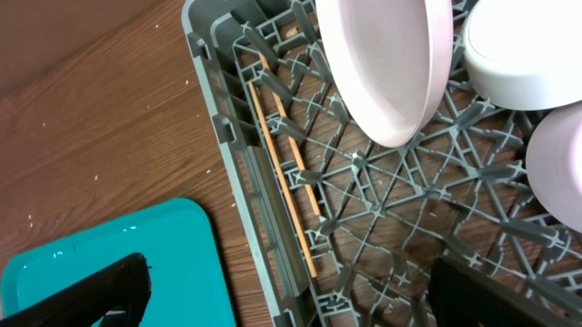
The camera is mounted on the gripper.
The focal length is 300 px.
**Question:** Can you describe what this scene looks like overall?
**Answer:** A grey rack with an open lattice base sits on a dark brown wooden surface, holding several white, rounded dishes and two thin orange-brown sticks. Part of a flat teal item with rounded corners lies to the left of the rack. Dark gripper parts poke into the bottom corners of the view.

**Question:** How far from the point at <275, 157> is the surface at <268, 273>? Round it.
**Answer:** approx. 14 centimetres

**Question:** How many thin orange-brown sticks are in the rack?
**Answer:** Two sticks

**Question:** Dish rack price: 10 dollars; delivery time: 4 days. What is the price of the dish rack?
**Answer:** The dish rack costs 10 dollars.

**Question:** From where this photo was taken, how far away is the point at <386, 63>? Round it.
**Answer:** approx. 24 centimetres

**Question:** Estimate the distance from the camera to the point at <275, 157>. Round it.
**Answer:** approx. 34 centimetres

